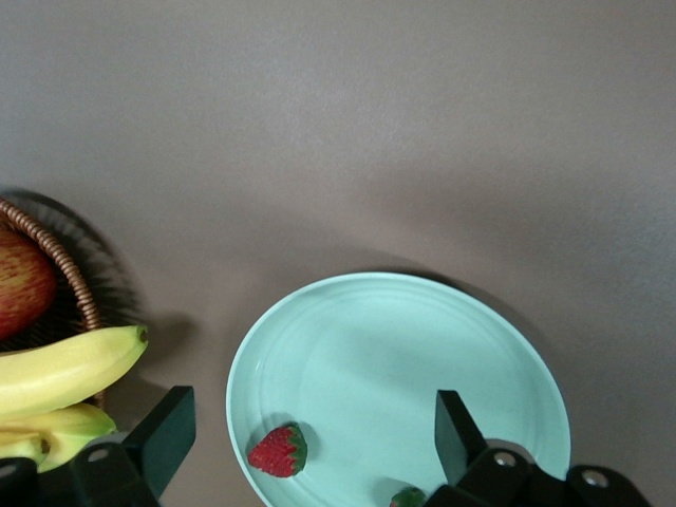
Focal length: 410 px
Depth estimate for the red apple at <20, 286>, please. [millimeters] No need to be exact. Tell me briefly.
Approximately 243 mm.
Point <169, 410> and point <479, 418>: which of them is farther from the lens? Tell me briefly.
Point <479, 418>.
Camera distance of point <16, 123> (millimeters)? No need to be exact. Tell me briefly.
About 275 mm.
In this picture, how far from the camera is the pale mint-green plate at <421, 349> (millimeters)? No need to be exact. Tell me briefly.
It's 240 mm away.
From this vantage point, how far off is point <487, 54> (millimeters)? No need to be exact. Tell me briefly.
Close to 203 mm.
